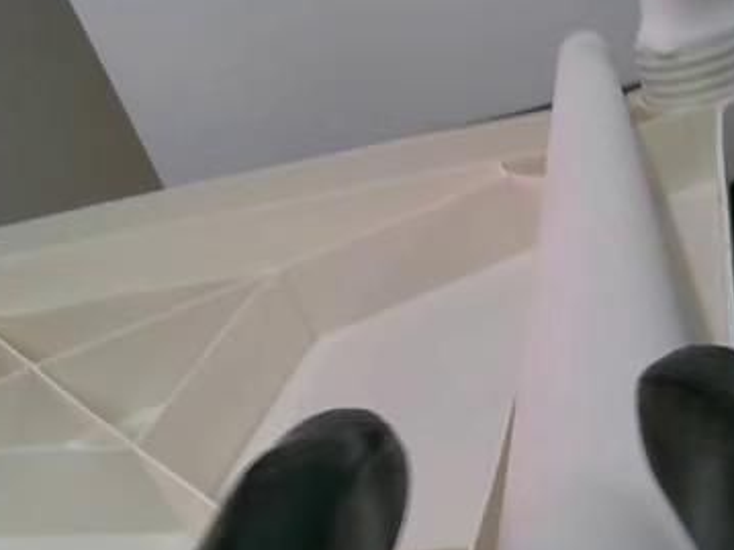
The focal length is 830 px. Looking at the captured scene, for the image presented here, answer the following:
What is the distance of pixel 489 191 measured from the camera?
1.042ft

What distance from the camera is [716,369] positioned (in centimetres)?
8.2

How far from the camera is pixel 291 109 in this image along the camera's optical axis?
53.6 cm

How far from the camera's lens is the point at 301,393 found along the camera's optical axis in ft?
0.95

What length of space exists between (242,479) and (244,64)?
0.49m

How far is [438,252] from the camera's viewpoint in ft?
1.05

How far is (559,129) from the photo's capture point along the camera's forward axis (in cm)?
29.6

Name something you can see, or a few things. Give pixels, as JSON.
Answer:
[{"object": "leg", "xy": [598, 322]}]

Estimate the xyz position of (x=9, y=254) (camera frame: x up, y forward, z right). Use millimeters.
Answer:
(10, 481, -193)

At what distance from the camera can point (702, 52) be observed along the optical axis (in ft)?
1.11

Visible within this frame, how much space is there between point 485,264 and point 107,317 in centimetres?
16.0

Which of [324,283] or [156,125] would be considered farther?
[156,125]

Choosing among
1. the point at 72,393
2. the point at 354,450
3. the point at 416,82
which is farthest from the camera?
the point at 416,82

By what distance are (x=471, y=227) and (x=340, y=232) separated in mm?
56

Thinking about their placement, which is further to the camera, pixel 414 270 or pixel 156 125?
pixel 156 125

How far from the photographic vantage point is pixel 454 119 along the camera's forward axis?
0.49 metres

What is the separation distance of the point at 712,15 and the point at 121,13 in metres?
0.38

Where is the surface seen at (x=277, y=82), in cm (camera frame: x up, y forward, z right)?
(11.8, 53.4, -5.4)
